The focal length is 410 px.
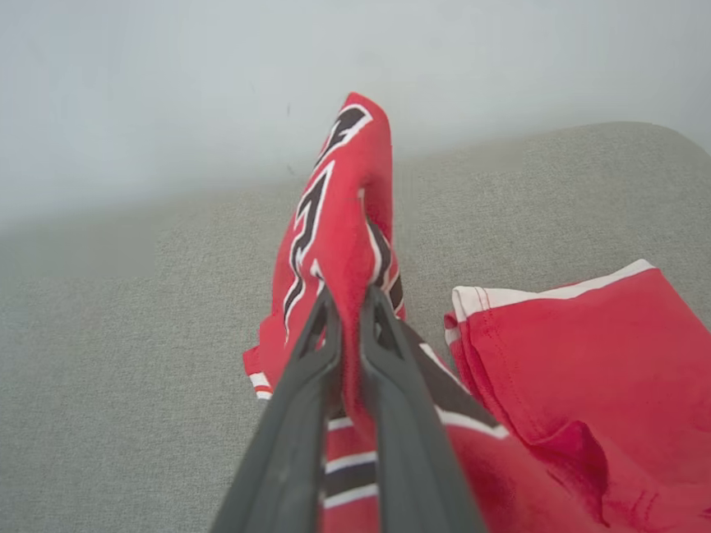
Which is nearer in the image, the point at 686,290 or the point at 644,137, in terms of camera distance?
the point at 686,290

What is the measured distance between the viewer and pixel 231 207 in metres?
0.44

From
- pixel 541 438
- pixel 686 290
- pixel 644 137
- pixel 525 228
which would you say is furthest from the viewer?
pixel 644 137

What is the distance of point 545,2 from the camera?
42.6cm

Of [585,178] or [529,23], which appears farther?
[529,23]

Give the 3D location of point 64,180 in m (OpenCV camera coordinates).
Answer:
(-0.436, -0.130, 0.605)

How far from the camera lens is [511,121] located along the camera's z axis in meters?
0.54

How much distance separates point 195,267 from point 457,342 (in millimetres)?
258

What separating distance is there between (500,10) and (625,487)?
0.47 metres

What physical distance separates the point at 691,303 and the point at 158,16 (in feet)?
1.85

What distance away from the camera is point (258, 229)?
0.40 m

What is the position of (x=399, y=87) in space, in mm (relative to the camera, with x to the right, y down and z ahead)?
(56, -227, 504)

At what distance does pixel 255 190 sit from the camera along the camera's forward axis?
0.46m

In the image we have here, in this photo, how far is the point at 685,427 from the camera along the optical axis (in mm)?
195

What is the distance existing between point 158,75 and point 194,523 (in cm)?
47.3

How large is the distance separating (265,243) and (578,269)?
26.8 cm

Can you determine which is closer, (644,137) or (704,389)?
(704,389)

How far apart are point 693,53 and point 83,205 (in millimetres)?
883

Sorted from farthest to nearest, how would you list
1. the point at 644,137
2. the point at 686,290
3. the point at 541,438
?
the point at 644,137
the point at 686,290
the point at 541,438

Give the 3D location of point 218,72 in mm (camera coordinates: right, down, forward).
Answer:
(-165, -234, 482)

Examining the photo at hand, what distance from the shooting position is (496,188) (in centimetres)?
38.2

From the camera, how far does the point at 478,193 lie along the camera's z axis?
0.38m

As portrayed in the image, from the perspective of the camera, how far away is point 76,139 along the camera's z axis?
55.0cm
